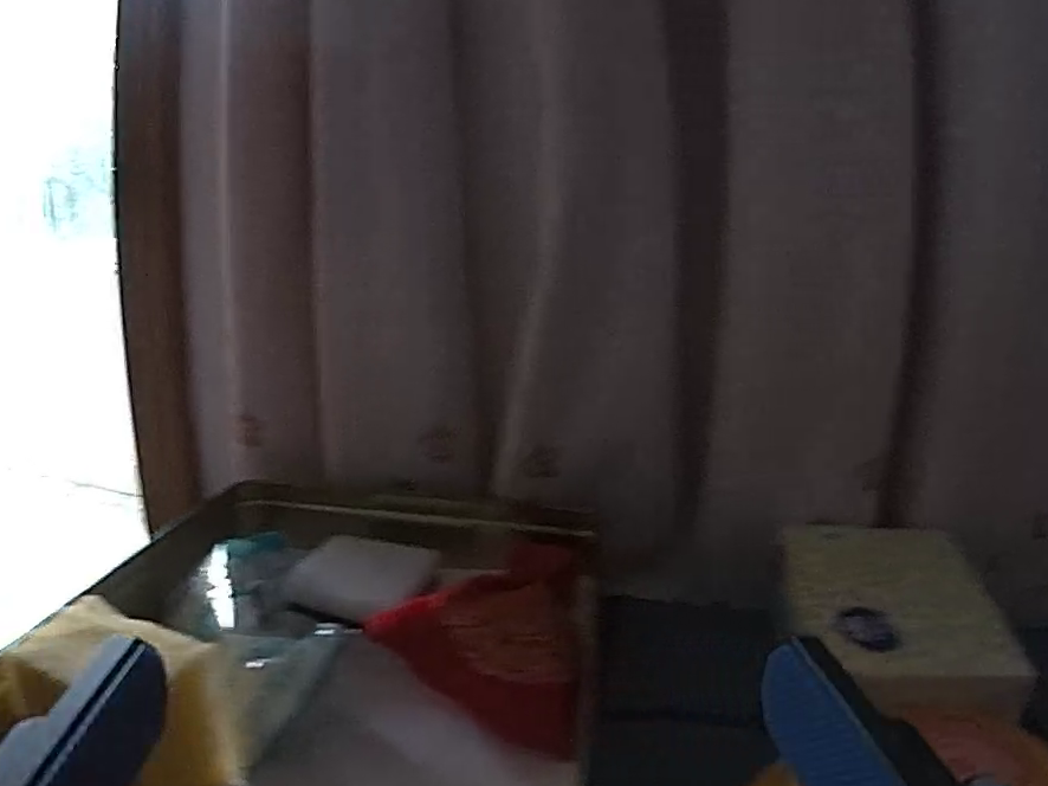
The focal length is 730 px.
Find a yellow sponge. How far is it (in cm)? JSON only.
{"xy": [189, 741], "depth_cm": 19.4}
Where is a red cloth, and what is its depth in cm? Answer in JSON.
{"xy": [497, 646], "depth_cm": 24.6}
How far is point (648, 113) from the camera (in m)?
0.272
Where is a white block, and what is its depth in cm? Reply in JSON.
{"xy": [367, 572], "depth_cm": 30.9}
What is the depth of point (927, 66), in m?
0.243
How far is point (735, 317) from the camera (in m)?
0.298
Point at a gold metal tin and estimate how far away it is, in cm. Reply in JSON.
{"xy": [568, 765], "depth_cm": 23.1}
